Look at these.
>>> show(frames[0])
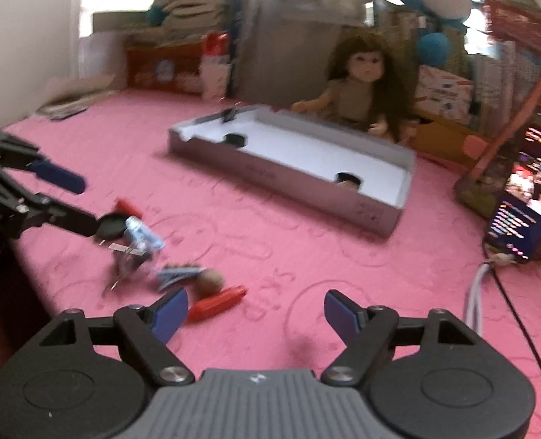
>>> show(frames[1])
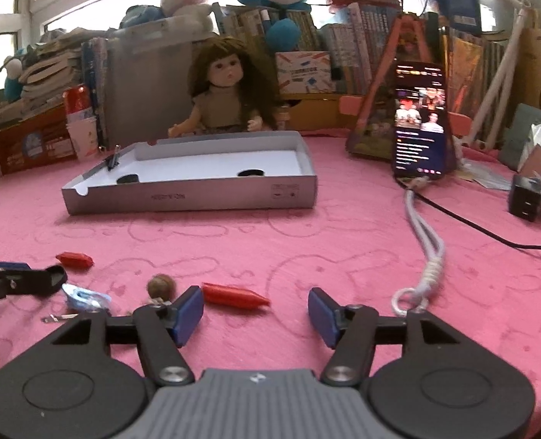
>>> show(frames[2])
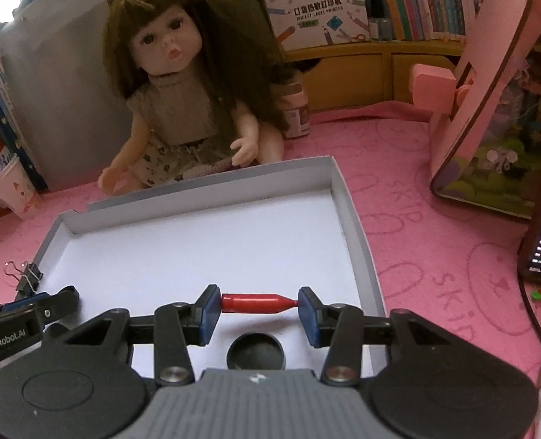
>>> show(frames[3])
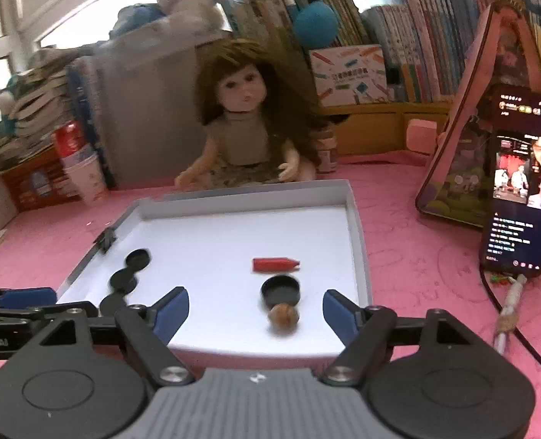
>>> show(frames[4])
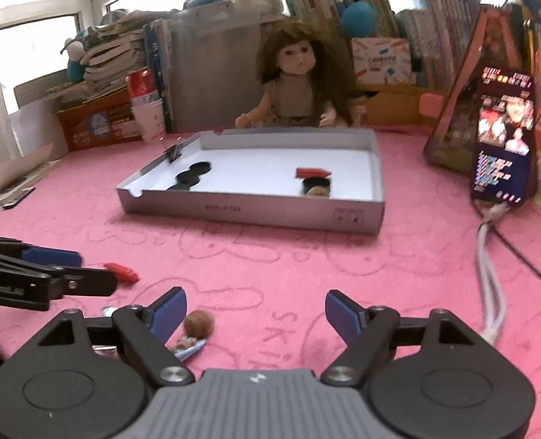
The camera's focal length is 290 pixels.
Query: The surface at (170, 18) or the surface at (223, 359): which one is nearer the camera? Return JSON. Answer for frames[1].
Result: {"estimate": "surface at (223, 359)"}
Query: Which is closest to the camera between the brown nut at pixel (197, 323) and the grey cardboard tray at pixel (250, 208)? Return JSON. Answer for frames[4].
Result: {"estimate": "brown nut"}
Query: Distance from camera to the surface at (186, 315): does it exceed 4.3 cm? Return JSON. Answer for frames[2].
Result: {"estimate": true}
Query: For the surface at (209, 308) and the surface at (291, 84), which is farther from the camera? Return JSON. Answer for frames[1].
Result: {"estimate": "surface at (291, 84)"}
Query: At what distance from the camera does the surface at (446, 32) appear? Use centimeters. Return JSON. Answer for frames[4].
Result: {"estimate_cm": 40}
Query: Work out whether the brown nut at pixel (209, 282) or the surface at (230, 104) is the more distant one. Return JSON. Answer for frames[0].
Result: {"estimate": "surface at (230, 104)"}
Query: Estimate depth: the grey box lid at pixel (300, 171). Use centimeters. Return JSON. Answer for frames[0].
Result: {"estimate_cm": 28}
